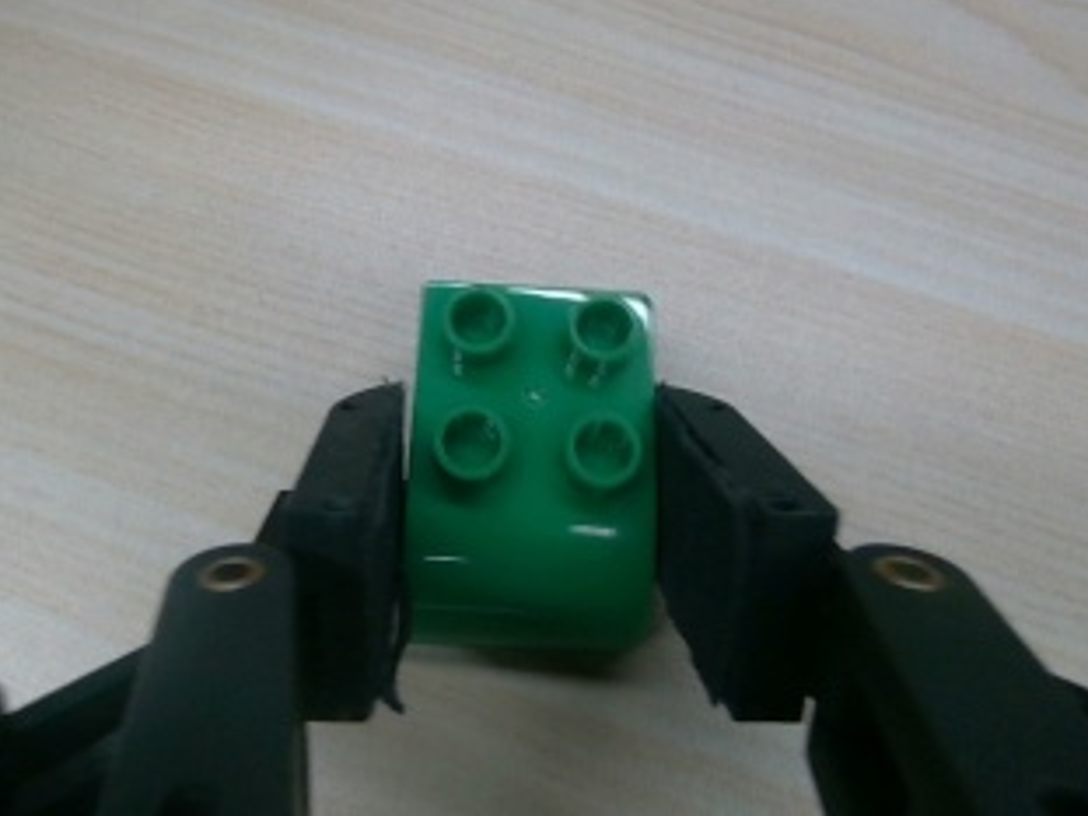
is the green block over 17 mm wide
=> yes
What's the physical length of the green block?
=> 49 mm
